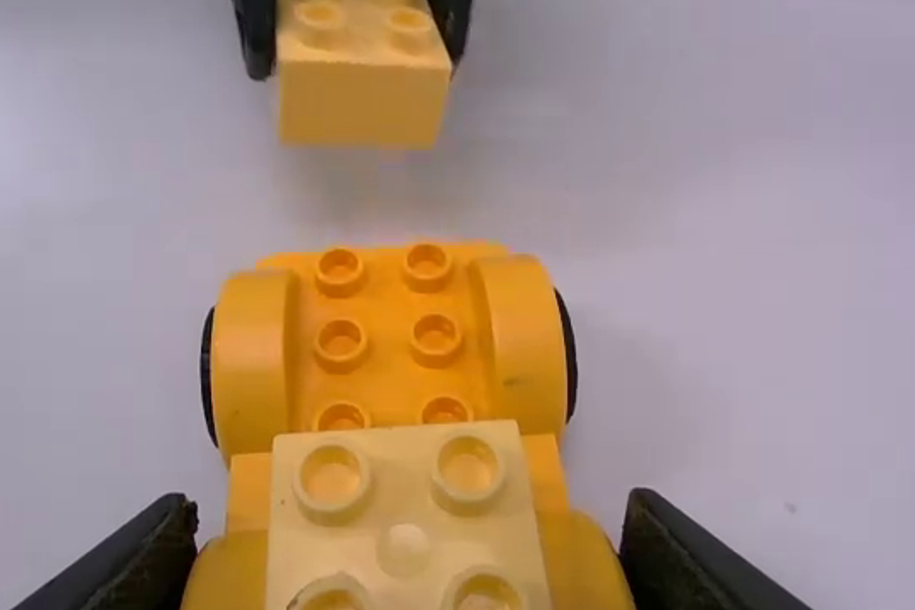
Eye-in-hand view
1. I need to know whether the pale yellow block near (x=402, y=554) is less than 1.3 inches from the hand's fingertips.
yes
